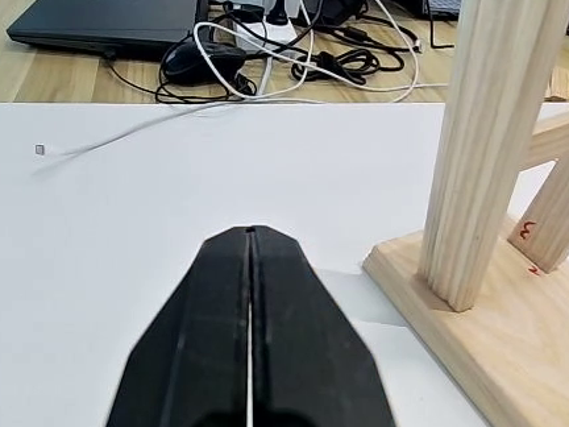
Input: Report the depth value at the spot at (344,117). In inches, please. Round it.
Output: 19 in
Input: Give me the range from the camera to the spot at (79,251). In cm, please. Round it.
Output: 28 cm
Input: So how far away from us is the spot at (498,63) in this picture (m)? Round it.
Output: 0.18 m
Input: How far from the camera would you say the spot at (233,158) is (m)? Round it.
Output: 0.39 m
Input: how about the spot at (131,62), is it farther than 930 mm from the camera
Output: no
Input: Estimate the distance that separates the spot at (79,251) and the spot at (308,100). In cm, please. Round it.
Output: 33 cm
